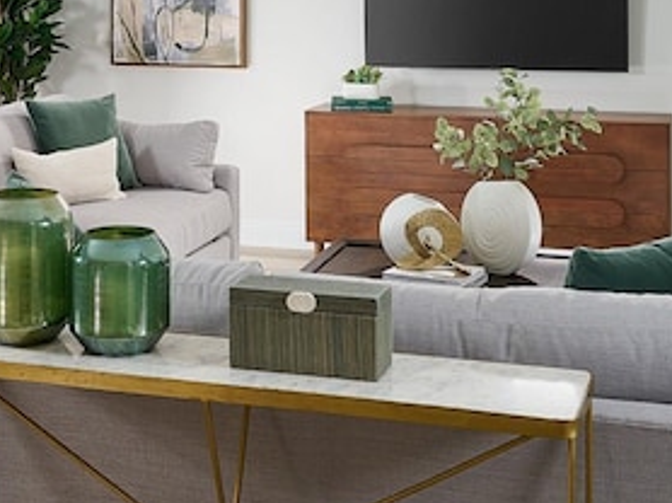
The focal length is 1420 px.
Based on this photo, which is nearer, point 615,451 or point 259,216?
point 615,451

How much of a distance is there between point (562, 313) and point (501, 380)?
0.26 m

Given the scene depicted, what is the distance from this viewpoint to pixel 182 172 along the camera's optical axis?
577 centimetres

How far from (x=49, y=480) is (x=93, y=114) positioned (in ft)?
10.4

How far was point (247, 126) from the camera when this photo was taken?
7.09m

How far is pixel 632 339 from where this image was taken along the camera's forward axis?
235cm

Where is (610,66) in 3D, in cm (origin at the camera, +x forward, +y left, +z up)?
(648, -125, 84)

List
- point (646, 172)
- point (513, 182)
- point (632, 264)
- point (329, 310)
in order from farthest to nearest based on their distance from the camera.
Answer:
1. point (646, 172)
2. point (513, 182)
3. point (632, 264)
4. point (329, 310)

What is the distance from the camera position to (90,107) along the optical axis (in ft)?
18.5

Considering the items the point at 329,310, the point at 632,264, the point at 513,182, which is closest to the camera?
the point at 329,310

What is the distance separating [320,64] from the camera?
6.93 meters

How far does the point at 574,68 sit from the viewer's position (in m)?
6.53

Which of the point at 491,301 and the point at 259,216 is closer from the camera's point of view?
the point at 491,301

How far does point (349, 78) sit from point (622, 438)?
4.49 meters

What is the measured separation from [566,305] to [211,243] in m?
3.42

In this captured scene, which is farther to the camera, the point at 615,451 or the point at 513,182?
the point at 513,182

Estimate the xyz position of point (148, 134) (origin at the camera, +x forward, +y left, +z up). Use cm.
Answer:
(582, 77, 48)

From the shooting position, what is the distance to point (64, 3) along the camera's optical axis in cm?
726

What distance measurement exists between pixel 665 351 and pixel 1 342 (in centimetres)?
108

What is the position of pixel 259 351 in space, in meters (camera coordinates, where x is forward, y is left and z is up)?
(2.21, 0.12, -0.15)

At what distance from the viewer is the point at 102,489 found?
8.50ft

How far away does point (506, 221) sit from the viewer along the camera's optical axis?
409cm

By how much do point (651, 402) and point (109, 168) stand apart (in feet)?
11.2
